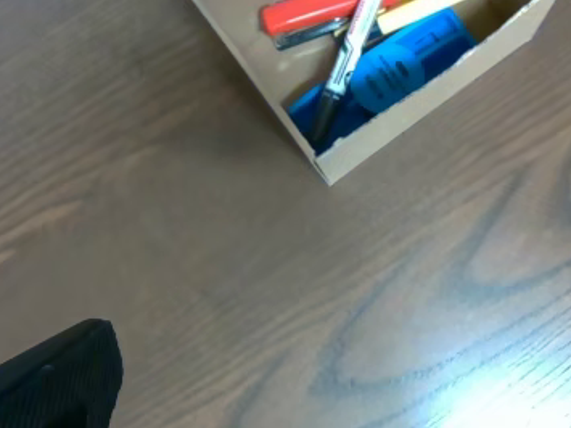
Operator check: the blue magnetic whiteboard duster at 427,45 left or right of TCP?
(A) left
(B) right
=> B
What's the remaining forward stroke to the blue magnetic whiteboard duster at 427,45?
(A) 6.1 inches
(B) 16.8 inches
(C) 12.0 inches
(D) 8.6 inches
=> C
